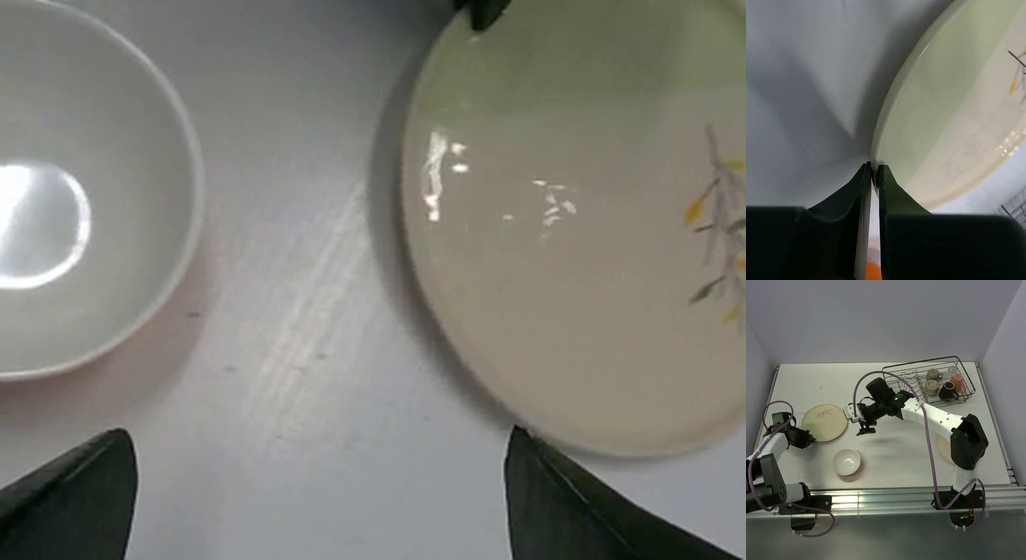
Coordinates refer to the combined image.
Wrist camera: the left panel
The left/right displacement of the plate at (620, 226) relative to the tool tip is 12.2 cm right.
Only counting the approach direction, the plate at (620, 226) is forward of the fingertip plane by 19.2 cm.
